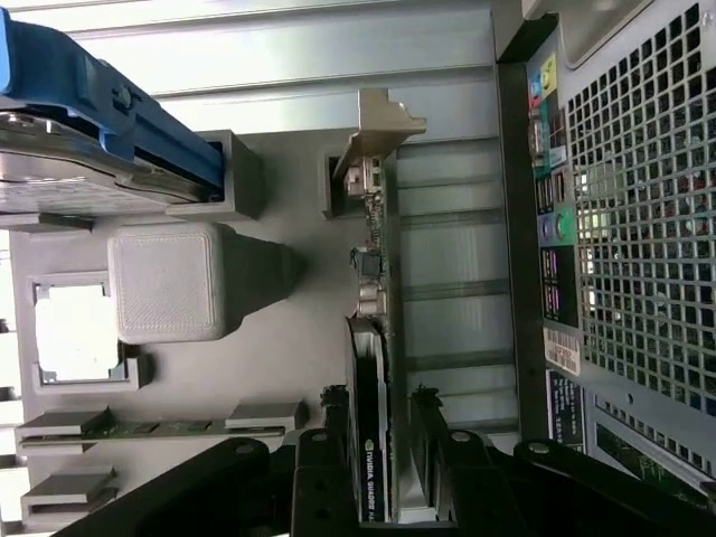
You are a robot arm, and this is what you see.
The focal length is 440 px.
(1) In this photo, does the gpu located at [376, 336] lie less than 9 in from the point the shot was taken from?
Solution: yes
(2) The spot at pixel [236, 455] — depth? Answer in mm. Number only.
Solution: 95
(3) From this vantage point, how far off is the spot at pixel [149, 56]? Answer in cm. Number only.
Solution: 24.7
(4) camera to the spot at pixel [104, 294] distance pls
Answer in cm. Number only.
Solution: 23.0
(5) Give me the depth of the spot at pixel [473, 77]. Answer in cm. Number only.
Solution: 23.9
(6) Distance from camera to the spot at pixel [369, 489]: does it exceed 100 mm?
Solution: yes
